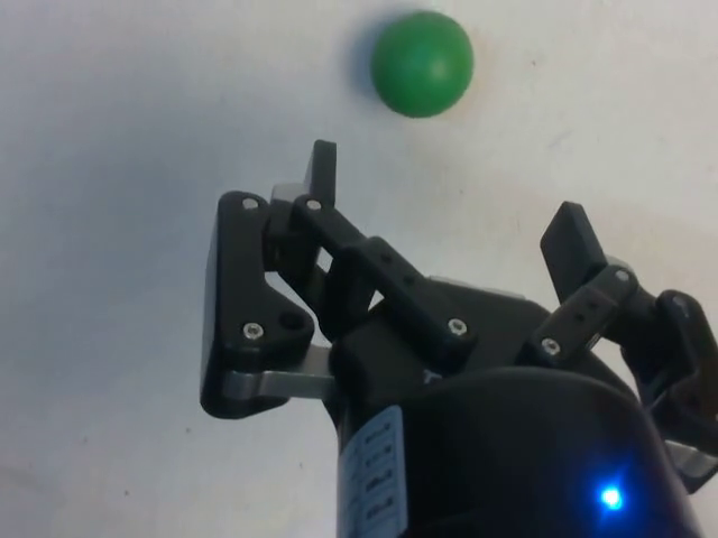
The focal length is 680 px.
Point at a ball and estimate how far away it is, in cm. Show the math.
Pixel: (422, 56)
Edge pixels: (375, 88), (469, 41)
Size in pixels = √((469 − 375)² + (88 − 41)²) = 105 px
Physical size ≈ 4.3 cm
Distance from the camera = focal length × physical size / size in pixels = 680 × 4.3 / 105 = 27.8 cm
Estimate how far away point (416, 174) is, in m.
0.351
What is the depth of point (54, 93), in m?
0.321
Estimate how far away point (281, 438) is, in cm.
47.2
